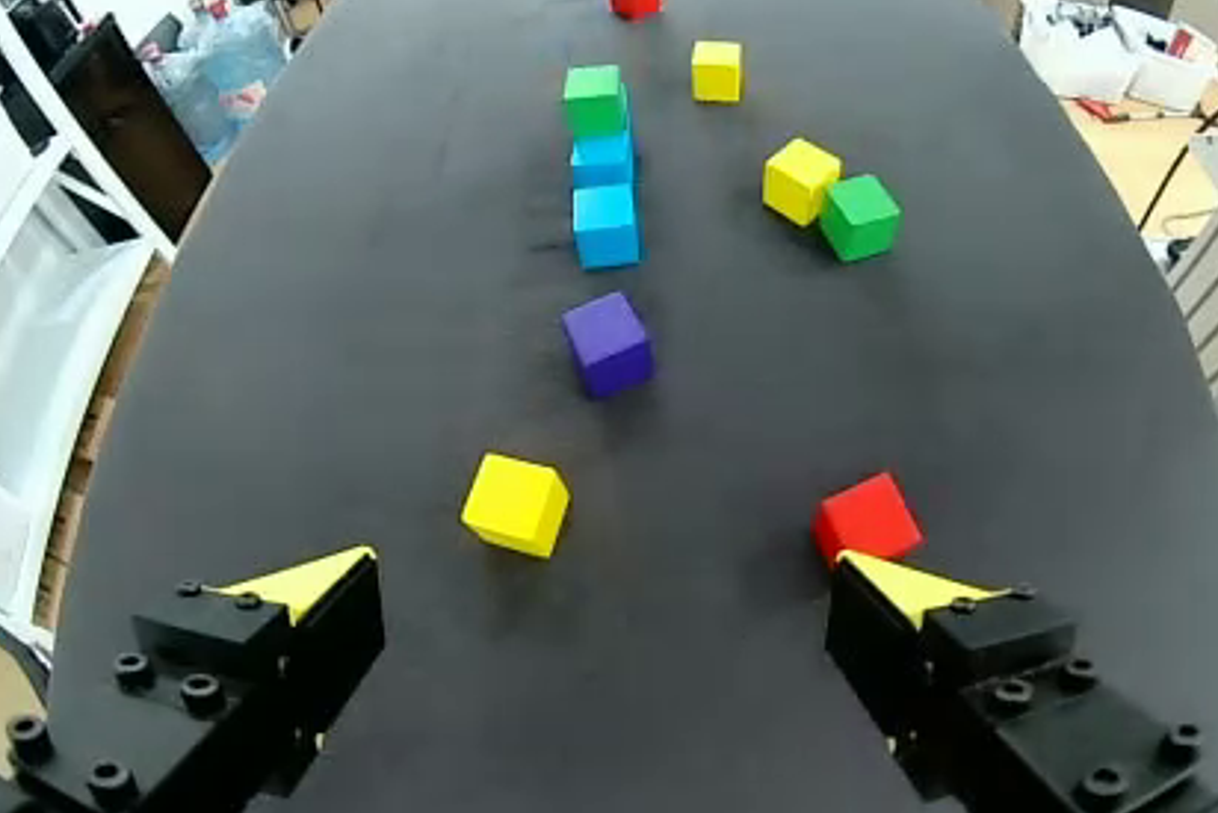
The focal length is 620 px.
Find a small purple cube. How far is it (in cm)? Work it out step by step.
Pixel: (610, 341)
Edge pixels: (595, 302), (626, 388)
Size in the image = √((626 − 595)² + (388 − 302)²) = 91 px
Physical size ≈ 4.1 cm
Distance = focal length × physical size ÷ size in the image = 620 × 4.1 ÷ 91 = 27.9 cm
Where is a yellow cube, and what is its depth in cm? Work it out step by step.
Pixel: (518, 498)
Edge pixels: (502, 546), (530, 462)
Size in the image = √((530 − 502)² + (546 − 462)²) = 89 px
Physical size ≈ 3.5 cm
Distance = focal length × physical size ÷ size in the image = 620 × 3.5 ÷ 89 = 24.4 cm
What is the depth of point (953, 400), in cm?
25.7
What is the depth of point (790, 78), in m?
0.402
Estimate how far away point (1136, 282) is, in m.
0.272
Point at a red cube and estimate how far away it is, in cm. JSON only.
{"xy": [864, 518], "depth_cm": 20.8}
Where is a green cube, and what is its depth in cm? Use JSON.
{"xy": [858, 217], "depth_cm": 28.5}
